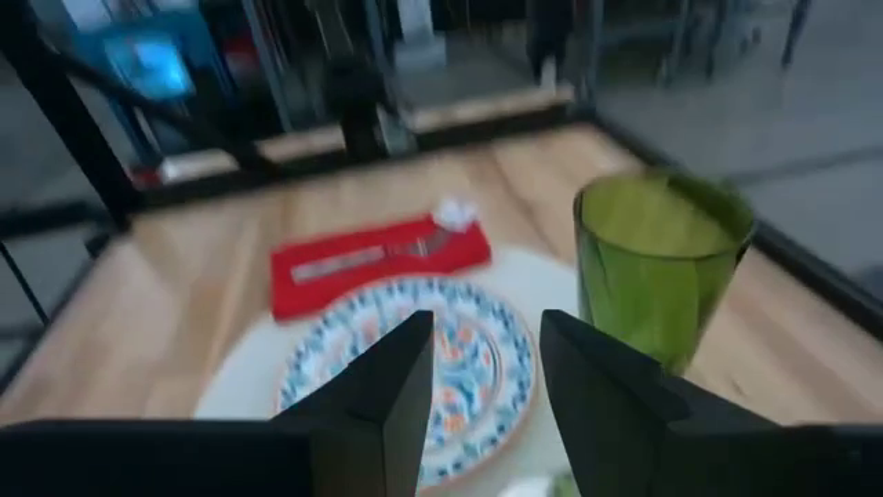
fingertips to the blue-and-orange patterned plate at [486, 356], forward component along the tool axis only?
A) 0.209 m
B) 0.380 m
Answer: A
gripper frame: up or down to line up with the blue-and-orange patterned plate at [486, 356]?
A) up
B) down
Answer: B
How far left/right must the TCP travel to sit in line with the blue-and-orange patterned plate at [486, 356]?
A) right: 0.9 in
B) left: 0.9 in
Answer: A
